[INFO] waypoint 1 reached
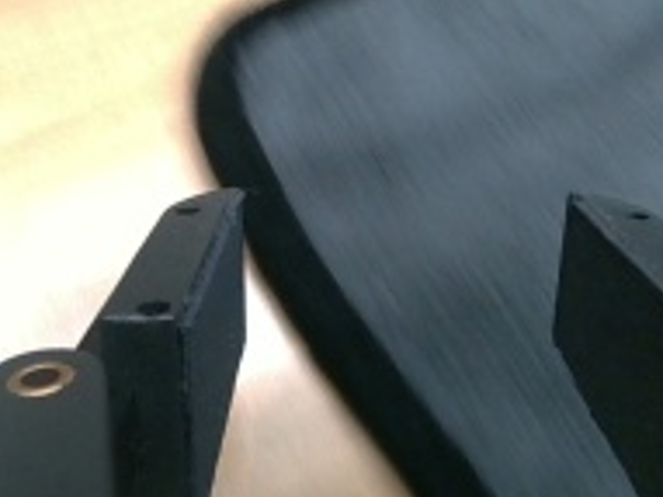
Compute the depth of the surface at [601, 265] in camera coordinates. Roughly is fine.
9 cm
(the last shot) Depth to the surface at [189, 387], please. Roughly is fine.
7 cm
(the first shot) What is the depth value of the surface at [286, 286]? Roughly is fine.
13 cm
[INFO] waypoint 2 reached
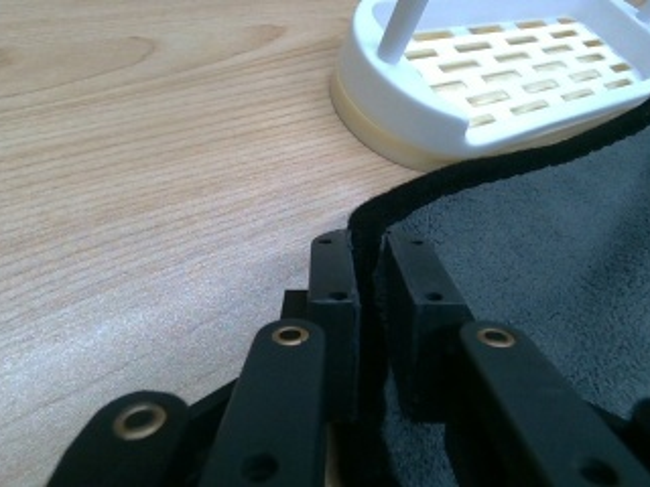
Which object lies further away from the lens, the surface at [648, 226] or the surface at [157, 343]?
The surface at [648, 226]
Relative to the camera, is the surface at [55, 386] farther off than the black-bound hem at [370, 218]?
Nope
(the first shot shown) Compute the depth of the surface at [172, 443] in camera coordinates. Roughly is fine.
7 cm
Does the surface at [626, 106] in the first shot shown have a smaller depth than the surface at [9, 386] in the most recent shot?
Nope
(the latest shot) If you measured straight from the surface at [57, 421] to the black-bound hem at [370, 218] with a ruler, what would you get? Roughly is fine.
8 cm
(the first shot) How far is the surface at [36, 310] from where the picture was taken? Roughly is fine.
12 cm
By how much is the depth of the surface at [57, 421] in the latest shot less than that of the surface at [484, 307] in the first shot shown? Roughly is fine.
5 cm
